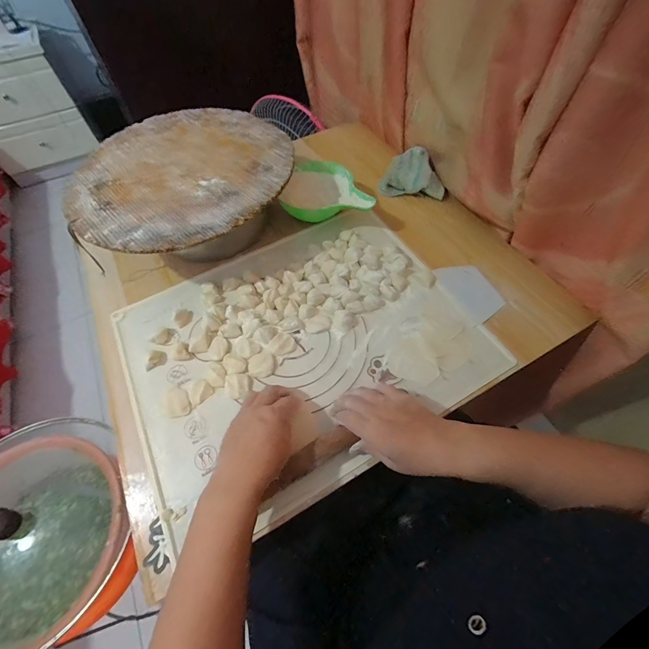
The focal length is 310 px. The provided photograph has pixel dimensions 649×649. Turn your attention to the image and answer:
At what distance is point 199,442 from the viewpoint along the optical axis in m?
0.411

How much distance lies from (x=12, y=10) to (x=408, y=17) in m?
1.908

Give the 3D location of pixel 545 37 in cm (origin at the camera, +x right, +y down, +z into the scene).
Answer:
(24.0, -31.3, 34.0)

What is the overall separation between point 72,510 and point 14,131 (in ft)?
5.731

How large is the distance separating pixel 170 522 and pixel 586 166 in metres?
0.618

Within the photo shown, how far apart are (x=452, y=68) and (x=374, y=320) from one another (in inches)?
16.22

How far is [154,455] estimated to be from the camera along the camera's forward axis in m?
0.407

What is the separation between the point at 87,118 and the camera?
1484 millimetres

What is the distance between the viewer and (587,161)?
336mm

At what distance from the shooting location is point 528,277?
0.529m

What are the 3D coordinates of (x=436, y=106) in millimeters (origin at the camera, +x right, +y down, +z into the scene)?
(201, -390, 560)

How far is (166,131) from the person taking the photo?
571 mm

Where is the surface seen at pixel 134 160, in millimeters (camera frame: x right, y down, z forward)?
(-323, -279, 530)

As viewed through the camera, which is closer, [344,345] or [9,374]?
[344,345]

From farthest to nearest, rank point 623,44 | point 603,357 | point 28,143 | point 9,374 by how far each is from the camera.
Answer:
point 28,143 → point 9,374 → point 603,357 → point 623,44

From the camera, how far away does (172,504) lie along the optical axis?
0.376 m

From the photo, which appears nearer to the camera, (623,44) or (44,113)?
(623,44)

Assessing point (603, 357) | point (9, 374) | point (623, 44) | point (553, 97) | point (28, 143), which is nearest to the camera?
point (623, 44)

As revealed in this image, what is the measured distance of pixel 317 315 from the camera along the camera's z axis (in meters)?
0.490

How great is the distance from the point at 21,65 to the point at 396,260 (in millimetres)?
1843

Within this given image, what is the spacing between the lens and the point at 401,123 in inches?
26.27

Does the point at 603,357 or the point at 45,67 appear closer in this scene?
the point at 603,357

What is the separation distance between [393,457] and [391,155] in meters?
0.672
